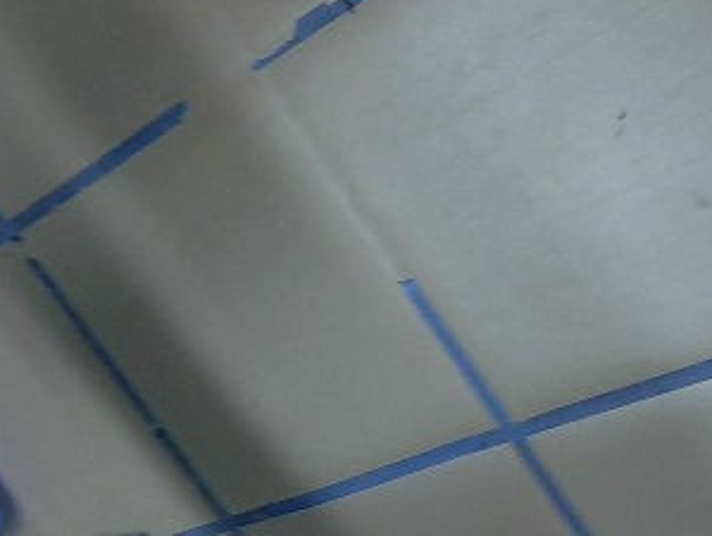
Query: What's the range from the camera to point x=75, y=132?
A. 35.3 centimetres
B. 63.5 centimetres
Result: B
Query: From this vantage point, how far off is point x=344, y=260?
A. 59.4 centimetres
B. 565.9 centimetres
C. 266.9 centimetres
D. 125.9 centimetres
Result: A
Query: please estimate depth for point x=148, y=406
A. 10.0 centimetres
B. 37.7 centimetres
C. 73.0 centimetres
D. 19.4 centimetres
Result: C
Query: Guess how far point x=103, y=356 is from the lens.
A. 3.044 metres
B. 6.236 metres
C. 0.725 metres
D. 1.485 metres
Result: C
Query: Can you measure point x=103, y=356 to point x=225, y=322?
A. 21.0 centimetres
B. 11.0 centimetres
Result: B
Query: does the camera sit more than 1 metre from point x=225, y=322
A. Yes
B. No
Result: B
